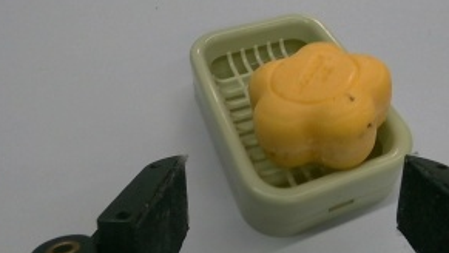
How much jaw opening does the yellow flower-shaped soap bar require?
5.8 centimetres
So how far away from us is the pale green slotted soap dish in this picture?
13.8 centimetres
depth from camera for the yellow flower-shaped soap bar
13.6 centimetres
